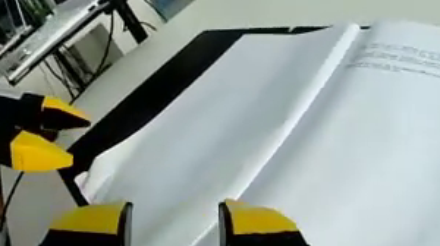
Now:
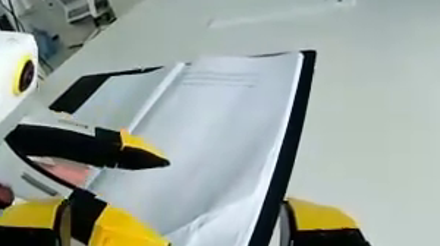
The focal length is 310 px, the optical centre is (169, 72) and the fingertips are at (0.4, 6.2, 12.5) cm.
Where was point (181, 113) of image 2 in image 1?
[384, 113]
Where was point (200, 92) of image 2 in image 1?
[406, 84]
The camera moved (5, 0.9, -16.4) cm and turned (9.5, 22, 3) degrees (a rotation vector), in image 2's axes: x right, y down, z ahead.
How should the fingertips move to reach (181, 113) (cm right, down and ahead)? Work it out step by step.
In image 1: (384, 113)
Lens distortion: too large to triangulate
Depth by eye ≈ 36.7 cm
Right of the camera = (x − centre x) × depth / focal length = (181 − 169) × 36.7 / 310 = 1.4 cm
Down from the camera = (y − centre y) × depth / focal length = (113 − 72) × 36.7 / 310 = 4.9 cm
From the fingertips = (right, down, depth) − fingertips = (1.4, 4.9, 36.7) − (0.4, 6.2, 12.5) = (1.0, -1.3, 24.2) cm
Between the fingers? no
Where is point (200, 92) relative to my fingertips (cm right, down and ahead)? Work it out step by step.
In image 1: (406, 84)
Lens distortion: too large to triangulate
Depth by eye ≈ 39.0 cm
Right of the camera ≈ 3.9 cm
Down from the camera ≈ 2.7 cm
From the fingertips = (right, down, depth) − fingertips = (3.9, 2.7, 39.0) − (0.4, 6.2, 12.5) = (3.5, -3.5, 26.5) cm
Between the fingers? no
